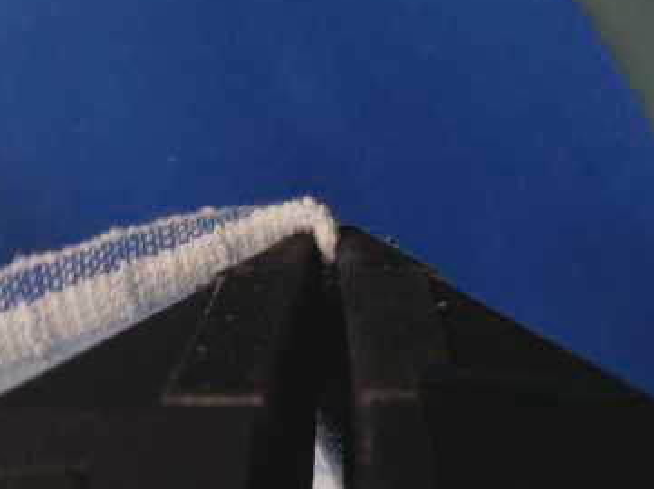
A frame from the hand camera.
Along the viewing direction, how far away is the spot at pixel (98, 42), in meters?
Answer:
Roughly 0.347 meters from the viewpoint.
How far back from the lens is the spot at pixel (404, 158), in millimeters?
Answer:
Around 343 millimeters.
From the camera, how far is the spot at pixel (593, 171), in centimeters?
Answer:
That's 34.9 centimeters.
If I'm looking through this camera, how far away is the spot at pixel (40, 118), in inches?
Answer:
13.1 inches.
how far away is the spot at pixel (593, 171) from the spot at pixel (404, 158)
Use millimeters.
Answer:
My estimate is 57 millimeters.
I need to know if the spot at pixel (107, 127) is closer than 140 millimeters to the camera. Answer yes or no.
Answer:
No.
